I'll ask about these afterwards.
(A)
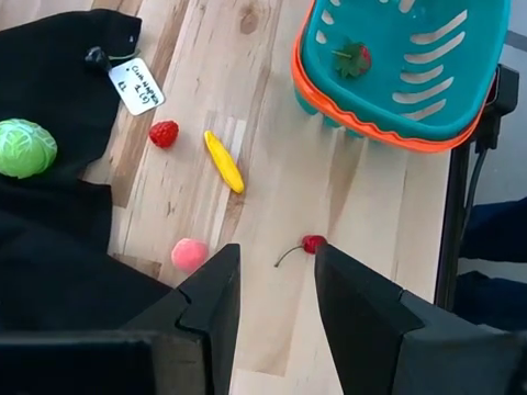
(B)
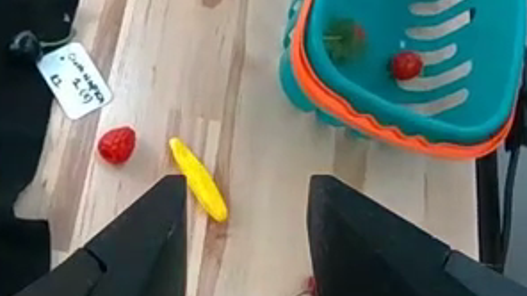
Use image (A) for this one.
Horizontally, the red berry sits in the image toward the left.
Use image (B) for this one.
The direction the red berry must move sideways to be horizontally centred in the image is right.
